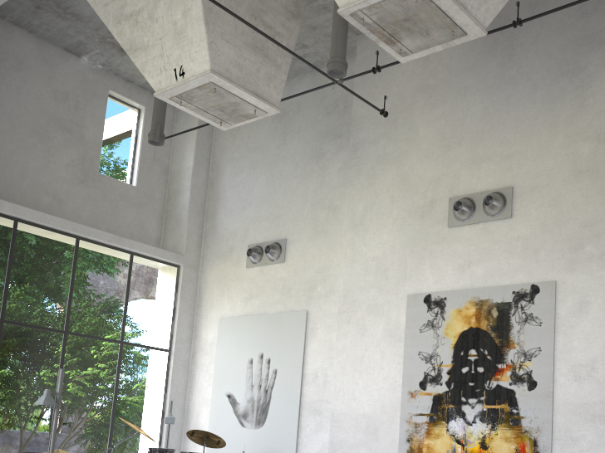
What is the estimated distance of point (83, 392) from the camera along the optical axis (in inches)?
1196

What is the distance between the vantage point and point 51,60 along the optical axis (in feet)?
47.6

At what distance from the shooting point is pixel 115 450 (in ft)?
110

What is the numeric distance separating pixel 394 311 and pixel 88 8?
7.39 metres

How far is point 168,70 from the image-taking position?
969 centimetres

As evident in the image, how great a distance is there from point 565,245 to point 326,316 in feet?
14.9

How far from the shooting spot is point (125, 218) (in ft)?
49.6

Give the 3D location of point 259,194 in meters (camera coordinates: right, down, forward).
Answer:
(-0.83, -0.60, 14.64)

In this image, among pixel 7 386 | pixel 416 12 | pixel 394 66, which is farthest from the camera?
pixel 7 386

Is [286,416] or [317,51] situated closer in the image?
[286,416]

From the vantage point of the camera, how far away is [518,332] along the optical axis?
955 centimetres

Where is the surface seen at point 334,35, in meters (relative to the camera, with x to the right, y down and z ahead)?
(0.37, -2.10, 8.54)

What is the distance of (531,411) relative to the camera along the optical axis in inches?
358

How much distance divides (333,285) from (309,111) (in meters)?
3.58

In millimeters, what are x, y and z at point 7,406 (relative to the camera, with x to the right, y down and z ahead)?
(-10931, 6687, 26987)

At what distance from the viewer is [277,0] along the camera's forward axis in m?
10.2

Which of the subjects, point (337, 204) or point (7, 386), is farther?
point (7, 386)

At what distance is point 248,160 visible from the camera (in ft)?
49.7

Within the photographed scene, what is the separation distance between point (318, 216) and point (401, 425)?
14.6 feet

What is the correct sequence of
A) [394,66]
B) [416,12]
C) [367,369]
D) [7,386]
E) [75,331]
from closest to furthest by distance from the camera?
[416,12], [367,369], [394,66], [7,386], [75,331]

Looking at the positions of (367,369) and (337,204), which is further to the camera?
(337,204)

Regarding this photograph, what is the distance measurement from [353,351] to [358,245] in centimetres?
174

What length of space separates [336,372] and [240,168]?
213 inches
